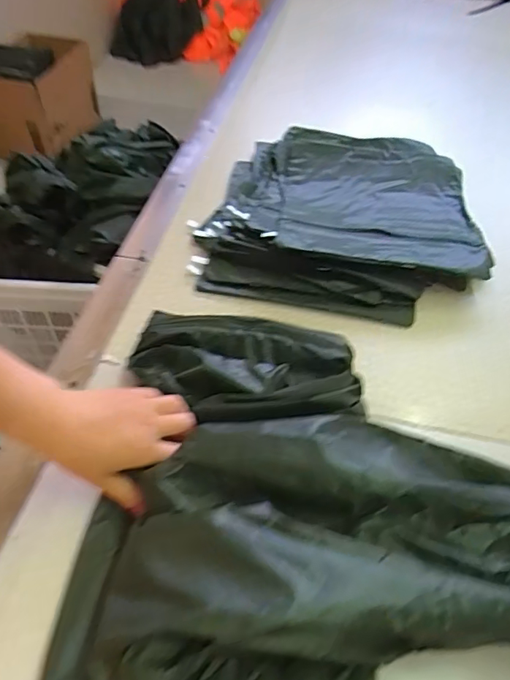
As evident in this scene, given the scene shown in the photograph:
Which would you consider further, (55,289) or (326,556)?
(55,289)

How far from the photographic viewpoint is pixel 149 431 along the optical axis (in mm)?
411

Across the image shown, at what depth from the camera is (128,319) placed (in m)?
0.576

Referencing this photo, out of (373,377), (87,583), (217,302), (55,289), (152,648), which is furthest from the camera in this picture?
(55,289)

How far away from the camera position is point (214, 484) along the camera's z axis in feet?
1.266

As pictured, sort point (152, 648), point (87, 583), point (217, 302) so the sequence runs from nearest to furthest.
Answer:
point (152, 648)
point (87, 583)
point (217, 302)

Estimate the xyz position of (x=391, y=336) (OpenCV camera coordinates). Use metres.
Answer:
(0.160, -0.004, 0.579)

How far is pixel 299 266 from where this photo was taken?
0.617 meters

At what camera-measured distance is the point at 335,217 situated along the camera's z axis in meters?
0.691

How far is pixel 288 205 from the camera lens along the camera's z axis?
0.697 m

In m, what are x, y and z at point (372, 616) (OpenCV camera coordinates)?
(0.072, 0.169, 0.301)

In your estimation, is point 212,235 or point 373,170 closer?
point 212,235

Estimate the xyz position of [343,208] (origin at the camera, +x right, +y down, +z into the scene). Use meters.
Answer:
(0.128, -0.191, 0.712)

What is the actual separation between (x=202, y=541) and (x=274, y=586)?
0.056 meters

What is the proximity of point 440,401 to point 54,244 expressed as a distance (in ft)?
3.441

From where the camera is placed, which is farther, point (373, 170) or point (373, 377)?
point (373, 170)

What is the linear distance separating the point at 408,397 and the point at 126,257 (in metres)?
0.392

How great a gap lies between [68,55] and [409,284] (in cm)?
218.3

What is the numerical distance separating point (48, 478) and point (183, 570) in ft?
0.588

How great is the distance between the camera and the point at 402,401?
1.712 ft

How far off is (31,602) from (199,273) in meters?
0.394

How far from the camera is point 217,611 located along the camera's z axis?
0.296 m

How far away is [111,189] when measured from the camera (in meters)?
1.279
